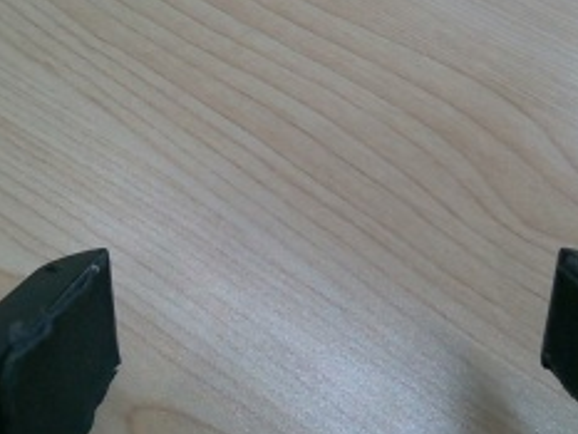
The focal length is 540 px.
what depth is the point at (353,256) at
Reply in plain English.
The point at (353,256) appears at a camera distance of 13.1 cm.
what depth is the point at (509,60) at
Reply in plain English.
The point at (509,60) appears at a camera distance of 17.1 cm.
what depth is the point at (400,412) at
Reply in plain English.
The point at (400,412) appears at a camera distance of 11.1 cm.
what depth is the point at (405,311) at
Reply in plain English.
The point at (405,311) appears at a camera distance of 12.4 cm.
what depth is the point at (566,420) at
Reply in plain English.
The point at (566,420) appears at a camera distance of 11.1 cm.
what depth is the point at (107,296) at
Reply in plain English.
The point at (107,296) appears at a camera distance of 8.9 cm.
